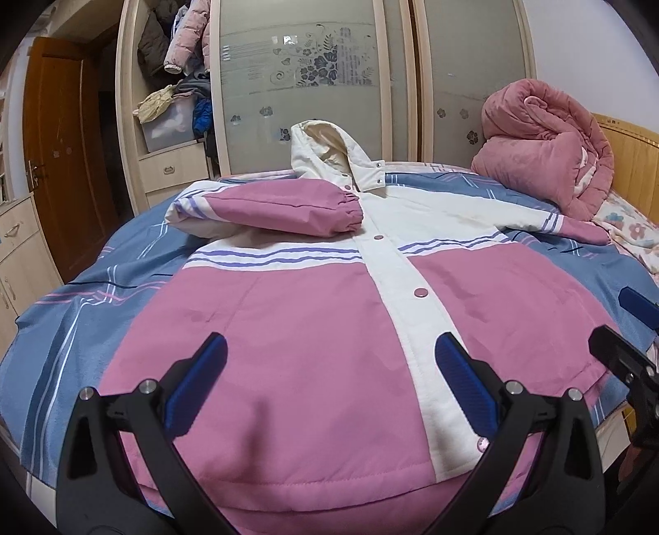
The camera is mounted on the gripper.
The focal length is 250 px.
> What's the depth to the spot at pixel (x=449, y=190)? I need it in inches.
26.2
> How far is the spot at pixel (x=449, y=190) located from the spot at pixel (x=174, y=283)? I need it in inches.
28.0
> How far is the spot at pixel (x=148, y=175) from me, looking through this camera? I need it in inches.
42.8
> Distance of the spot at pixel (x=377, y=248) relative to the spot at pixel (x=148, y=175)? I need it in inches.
54.5
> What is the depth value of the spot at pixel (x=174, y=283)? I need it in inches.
10.3
